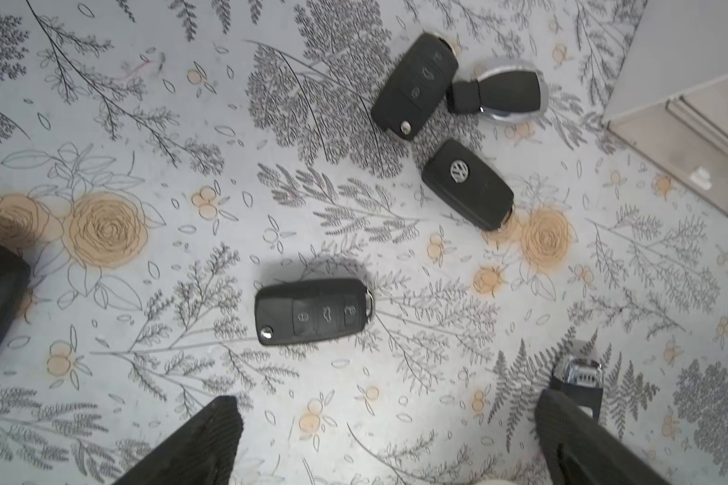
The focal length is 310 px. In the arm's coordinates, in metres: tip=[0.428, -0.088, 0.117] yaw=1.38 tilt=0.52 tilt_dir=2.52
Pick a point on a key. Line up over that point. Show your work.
Key: pixel (314, 311)
Where the gripper would land: (347, 323)
Gap right in the picture ≈ -0.019 m
Gap up in the picture ≈ 0.008 m
Picture right, in the arm's axes = (cos(yaw), sin(yaw)) = (cos(1.38), sin(1.38)) = (0.190, 0.982)
Picture up, in the arm's axes = (-sin(yaw), cos(yaw)) = (-0.982, 0.190)
Move = gap right × picture right + gap up × picture up = -0.019 × (0.190, 0.982) + 0.008 × (-0.982, 0.190) = (-0.011, -0.017) m
Target = tip + move = (0.428, -0.088) + (-0.011, -0.017) = (0.417, -0.105) m
Length of the move = √((-0.011)² + (-0.017)²) = 0.02025 m
Lined up already (within 0.02 m)? 0.02025 ≥ 0.02, so no
